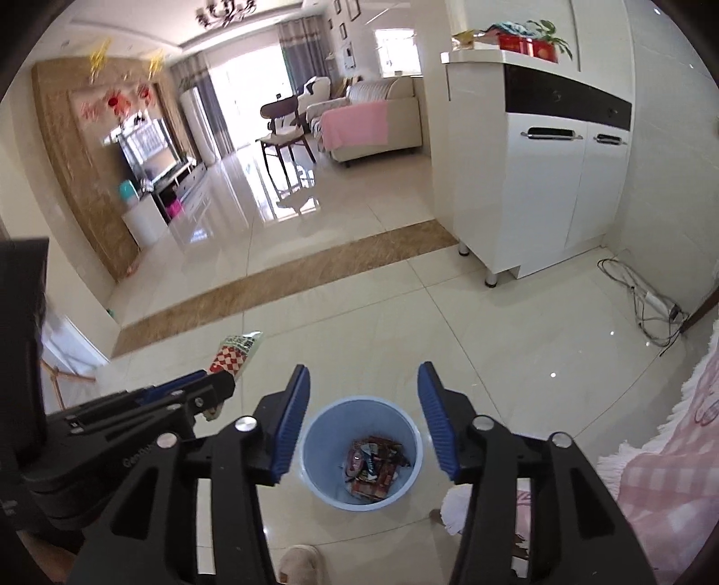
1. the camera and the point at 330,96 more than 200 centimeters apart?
yep
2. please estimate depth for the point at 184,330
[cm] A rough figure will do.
It's about 120 centimeters away.
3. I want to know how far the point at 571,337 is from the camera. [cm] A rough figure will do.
The point at 571,337 sits about 82 centimeters away.
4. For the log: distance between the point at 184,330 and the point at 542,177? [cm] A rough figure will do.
I get 168 centimeters.
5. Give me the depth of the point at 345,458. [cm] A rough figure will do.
About 67 centimeters.
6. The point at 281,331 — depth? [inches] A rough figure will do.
The depth is 43 inches.
